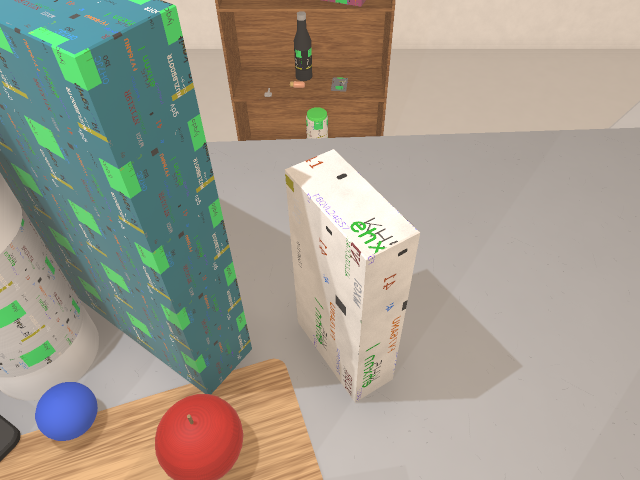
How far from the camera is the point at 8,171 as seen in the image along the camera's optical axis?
362 millimetres

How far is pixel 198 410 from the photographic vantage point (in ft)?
1.185

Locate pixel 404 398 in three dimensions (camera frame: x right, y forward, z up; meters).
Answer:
(0.068, 0.424, -0.128)

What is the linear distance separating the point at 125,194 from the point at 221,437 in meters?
0.185

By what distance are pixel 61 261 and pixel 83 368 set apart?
92 mm

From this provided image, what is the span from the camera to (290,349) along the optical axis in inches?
17.94

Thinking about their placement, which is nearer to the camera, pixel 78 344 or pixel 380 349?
pixel 380 349

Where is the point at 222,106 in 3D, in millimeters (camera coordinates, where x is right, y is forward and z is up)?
(-434, 2332, 594)

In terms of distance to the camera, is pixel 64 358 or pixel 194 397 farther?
pixel 64 358

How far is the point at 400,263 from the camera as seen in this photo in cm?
31.1

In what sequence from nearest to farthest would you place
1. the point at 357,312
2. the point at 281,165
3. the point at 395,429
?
1. the point at 357,312
2. the point at 395,429
3. the point at 281,165

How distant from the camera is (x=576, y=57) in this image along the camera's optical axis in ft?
8.399

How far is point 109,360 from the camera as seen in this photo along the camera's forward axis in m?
0.451

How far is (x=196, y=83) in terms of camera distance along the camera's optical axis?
2.460 meters

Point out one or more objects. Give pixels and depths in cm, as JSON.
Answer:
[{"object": "ball", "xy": [66, 411], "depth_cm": 38.0}]

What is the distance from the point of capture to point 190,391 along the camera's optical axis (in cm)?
43.0

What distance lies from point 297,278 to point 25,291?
0.631 feet

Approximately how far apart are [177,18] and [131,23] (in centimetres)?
2.3
